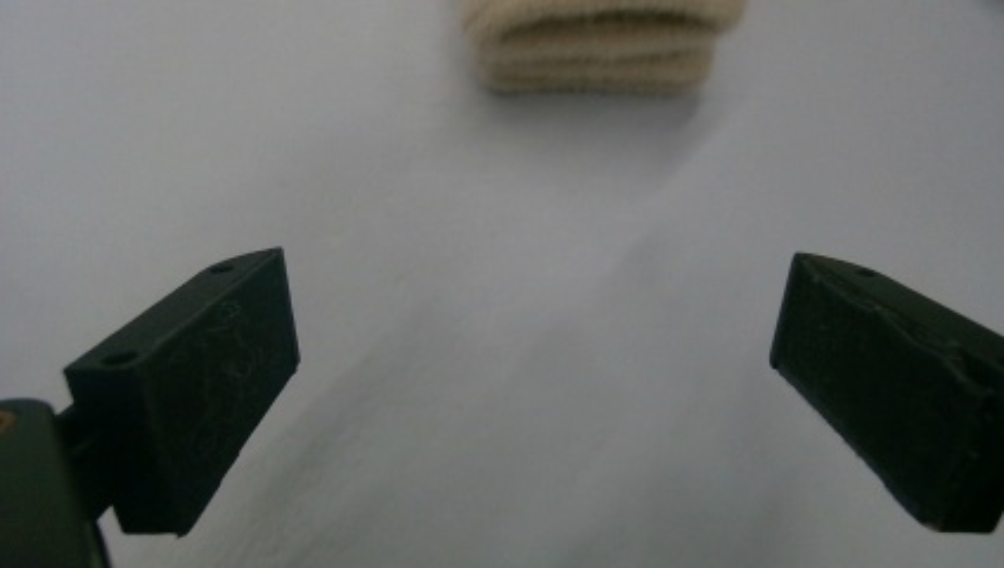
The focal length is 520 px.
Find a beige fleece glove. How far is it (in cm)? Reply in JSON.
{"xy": [628, 46], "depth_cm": 14.0}
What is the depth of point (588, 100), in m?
0.16
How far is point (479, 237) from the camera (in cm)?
14.3
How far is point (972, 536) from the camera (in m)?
0.12
